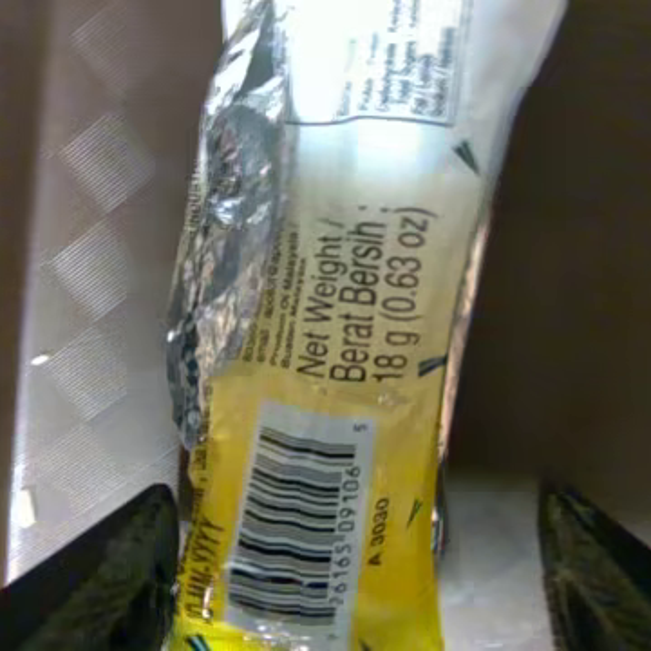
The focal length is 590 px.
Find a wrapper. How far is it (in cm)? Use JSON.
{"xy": [367, 89], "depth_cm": 6.3}
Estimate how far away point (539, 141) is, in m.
0.091
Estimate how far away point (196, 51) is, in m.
0.091
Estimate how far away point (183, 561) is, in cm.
7.3
